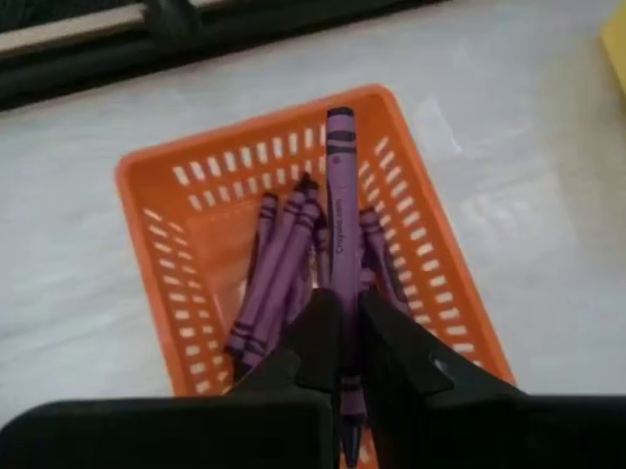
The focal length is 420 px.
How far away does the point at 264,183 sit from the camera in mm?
209

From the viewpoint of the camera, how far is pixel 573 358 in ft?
0.67

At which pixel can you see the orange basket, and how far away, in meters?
(189, 197), 0.194 meters

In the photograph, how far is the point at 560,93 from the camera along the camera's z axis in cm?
24.4

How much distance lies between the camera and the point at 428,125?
0.23 meters

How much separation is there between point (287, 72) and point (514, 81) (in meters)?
0.13

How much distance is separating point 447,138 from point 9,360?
0.792ft

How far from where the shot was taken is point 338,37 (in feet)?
0.79

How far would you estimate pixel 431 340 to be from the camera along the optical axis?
3.00 inches

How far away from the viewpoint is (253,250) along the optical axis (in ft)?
0.68

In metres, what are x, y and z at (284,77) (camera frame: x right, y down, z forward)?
(-0.015, -0.085, 0.229)

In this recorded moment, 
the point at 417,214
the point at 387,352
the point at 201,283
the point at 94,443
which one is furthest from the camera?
the point at 201,283

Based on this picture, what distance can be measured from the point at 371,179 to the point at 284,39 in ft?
0.33

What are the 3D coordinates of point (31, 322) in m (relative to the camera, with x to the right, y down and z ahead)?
(-0.131, 0.041, 0.194)

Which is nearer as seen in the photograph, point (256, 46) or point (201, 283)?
point (201, 283)

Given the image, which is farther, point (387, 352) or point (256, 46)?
point (256, 46)

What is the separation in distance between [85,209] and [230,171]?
80 mm

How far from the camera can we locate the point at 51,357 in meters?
0.19

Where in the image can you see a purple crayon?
(339,197)
